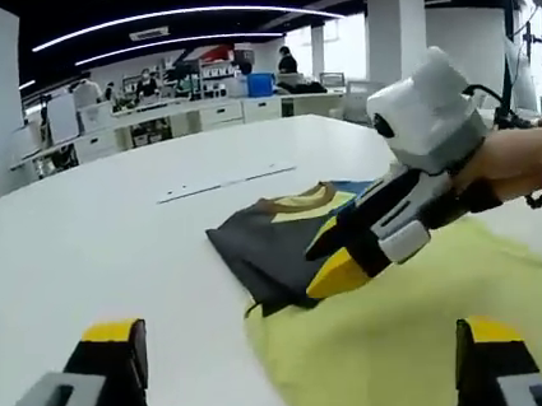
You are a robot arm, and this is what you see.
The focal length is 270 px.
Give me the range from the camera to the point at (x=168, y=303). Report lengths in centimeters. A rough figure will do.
About 25cm from the camera.

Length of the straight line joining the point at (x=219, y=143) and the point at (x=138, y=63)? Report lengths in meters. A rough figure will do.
Best guess: 6.51m.

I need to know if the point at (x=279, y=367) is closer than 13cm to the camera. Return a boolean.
False

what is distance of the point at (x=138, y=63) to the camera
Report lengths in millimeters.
Roughly 5459mm.

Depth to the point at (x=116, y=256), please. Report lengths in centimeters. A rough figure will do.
About 33cm.

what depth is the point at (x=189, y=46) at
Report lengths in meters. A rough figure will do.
I'd say 5.83m.

